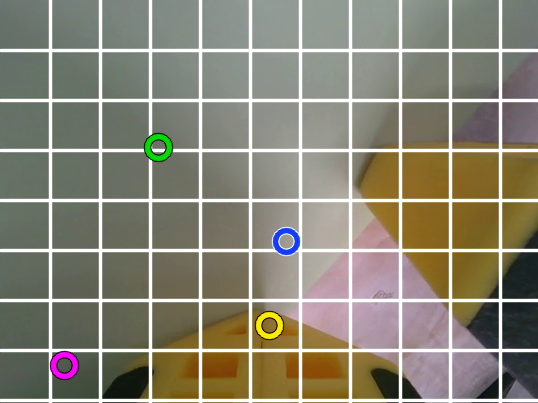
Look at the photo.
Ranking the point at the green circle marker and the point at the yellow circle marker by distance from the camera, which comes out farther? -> The point at the yellow circle marker
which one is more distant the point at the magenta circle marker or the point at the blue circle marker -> The point at the blue circle marker
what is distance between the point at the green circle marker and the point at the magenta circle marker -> 45 mm
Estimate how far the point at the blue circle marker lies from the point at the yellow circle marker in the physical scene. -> 20 mm
